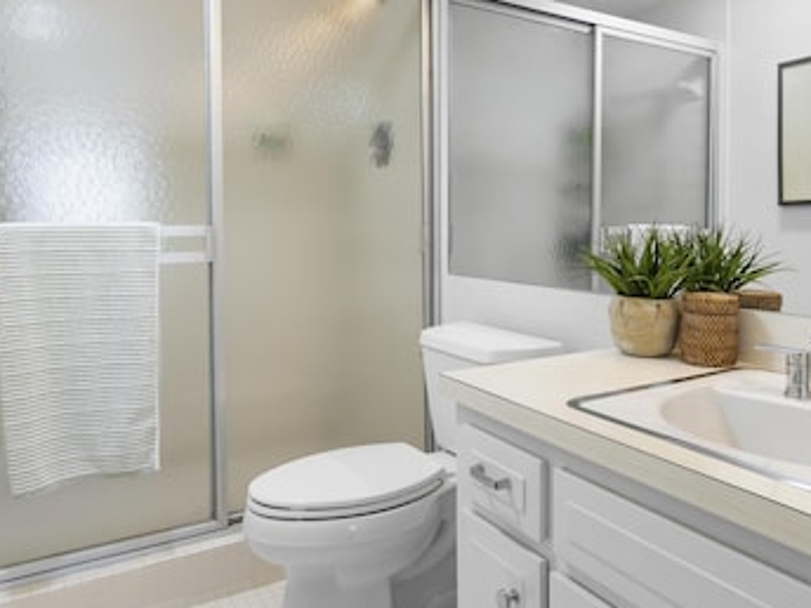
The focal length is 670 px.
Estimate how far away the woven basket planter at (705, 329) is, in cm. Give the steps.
Edges: (709, 292), (709, 368)
True size: about 14.3 cm
Apparent size = 368 - 292 = 76 px
Depth = focal length * true size / apparent size = 670 * 14.3 / 76 = 126.1 cm
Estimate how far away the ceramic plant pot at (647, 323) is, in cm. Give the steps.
Edges: (610, 327), (677, 327)
True size: about 13.3 cm
Apparent size = 677 - 610 = 67 px
Depth = focal length * true size / apparent size = 670 * 13.3 / 67 = 133.0 cm
